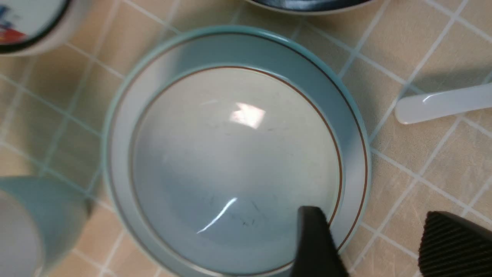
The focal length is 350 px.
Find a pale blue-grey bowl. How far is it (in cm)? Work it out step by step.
Position in the image: (235, 166)
Opposite edges: (105, 151), (368, 151)
Apparent size = 368 − 105 = 263 px
Real size ≈ 16.9 cm
Distance from the camera = focal length × real size ÷ apparent size = 350 × 16.9 ÷ 263 = 22.5 cm
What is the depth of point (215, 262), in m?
0.225
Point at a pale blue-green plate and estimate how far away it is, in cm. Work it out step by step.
Position in the image: (348, 115)
Opposite edges: (104, 151), (367, 151)
Apparent size = 367 − 104 = 263 px
Real size ≈ 16.8 cm
Distance from the camera = focal length × real size ÷ apparent size = 350 × 16.8 ÷ 263 = 22.4 cm
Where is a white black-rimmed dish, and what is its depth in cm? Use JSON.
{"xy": [27, 27], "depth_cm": 18.5}
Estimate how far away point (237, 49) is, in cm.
21.3
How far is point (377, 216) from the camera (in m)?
0.233
